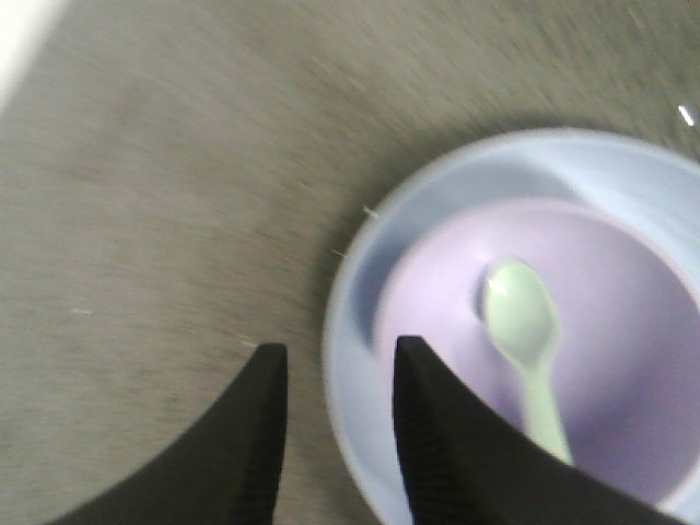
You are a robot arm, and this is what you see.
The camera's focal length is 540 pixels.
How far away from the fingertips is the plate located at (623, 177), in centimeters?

20.5 cm

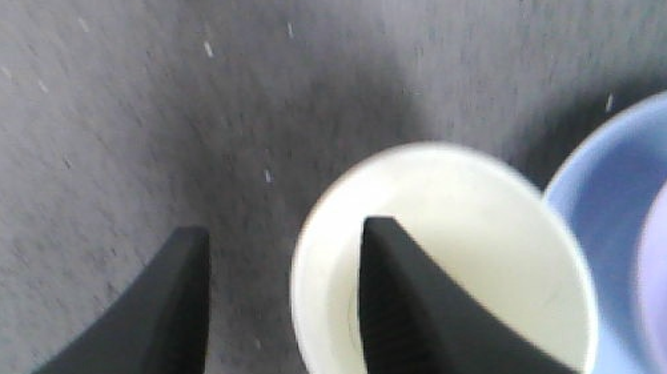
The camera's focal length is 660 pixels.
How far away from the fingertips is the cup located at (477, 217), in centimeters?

11.8 cm

